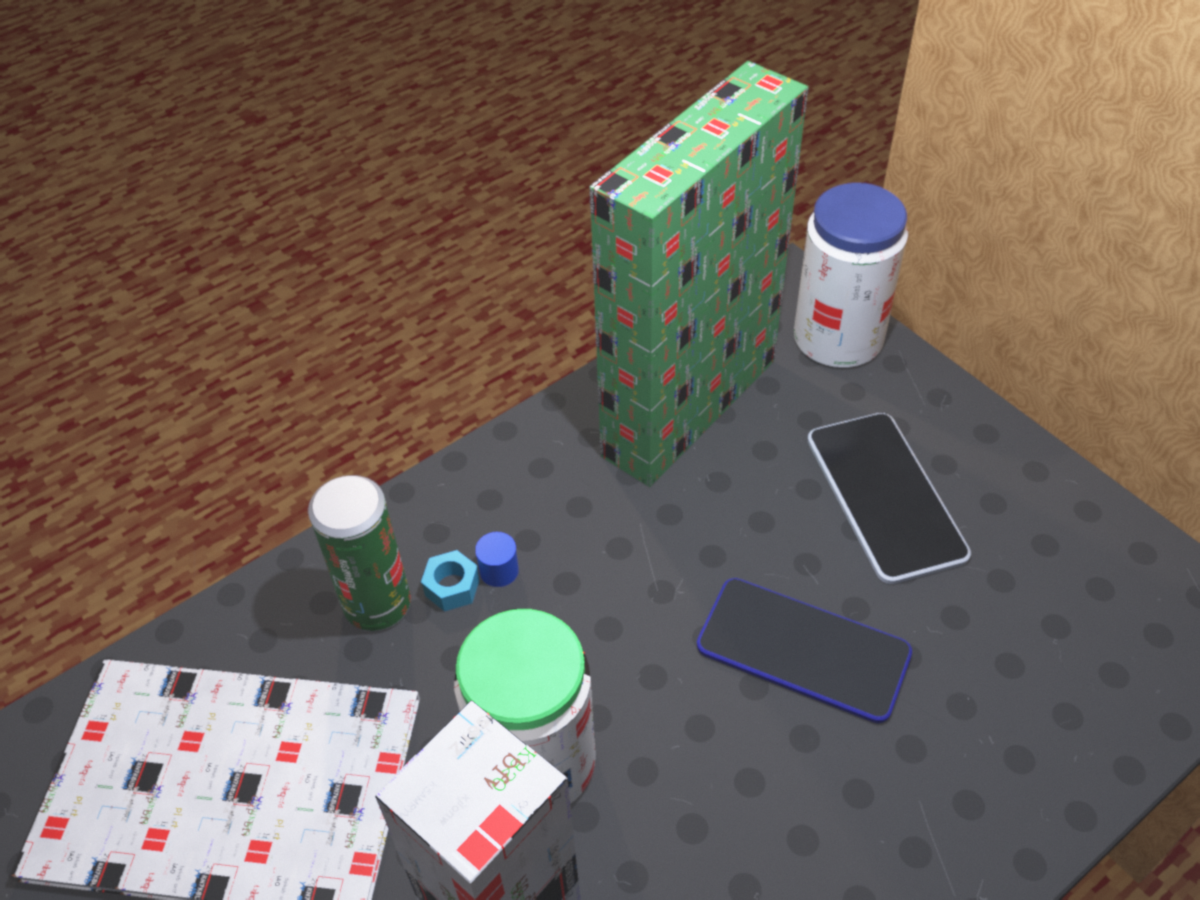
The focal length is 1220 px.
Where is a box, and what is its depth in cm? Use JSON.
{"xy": [693, 266], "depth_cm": 87.8}
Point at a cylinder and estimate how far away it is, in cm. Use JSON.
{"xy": [497, 559], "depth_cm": 94.1}
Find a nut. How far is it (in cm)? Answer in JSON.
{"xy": [445, 569], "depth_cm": 96.2}
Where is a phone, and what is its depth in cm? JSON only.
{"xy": [888, 498], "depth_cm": 99.7}
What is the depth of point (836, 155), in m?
2.490
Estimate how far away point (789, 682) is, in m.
0.894
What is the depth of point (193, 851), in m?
0.822
